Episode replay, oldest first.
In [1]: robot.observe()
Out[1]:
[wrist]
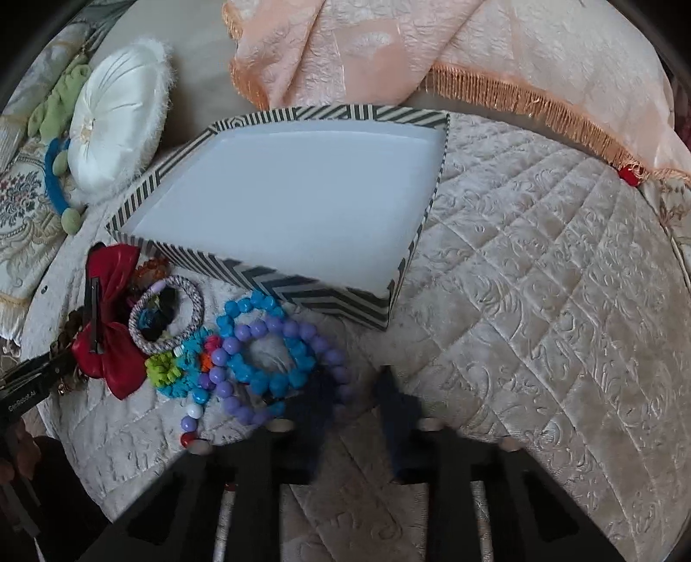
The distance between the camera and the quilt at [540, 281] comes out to 140 mm.
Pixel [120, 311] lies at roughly 143 mm from the camera.
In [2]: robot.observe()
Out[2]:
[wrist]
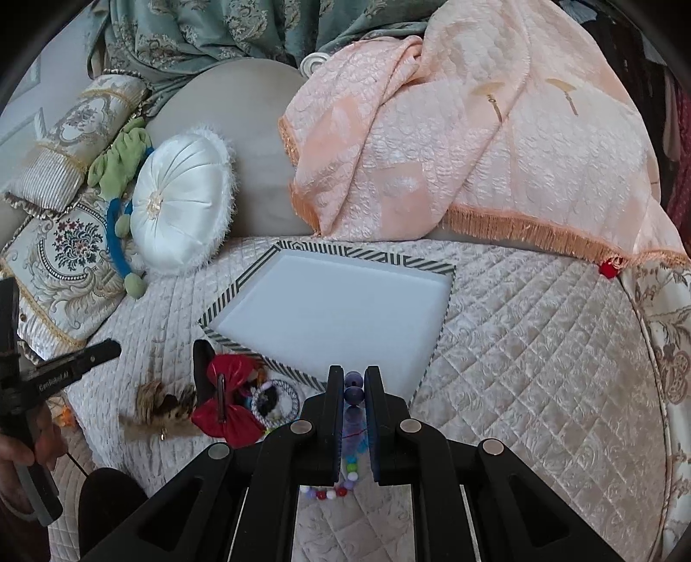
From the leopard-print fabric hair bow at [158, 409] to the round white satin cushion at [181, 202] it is 433 mm.
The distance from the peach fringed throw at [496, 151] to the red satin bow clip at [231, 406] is 515 mm.
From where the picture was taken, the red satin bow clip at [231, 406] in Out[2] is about 258 mm away.
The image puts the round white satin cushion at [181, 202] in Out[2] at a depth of 475 mm.
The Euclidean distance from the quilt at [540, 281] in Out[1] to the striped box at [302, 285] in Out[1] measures 148 mm.
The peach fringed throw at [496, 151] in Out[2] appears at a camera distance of 325 mm.
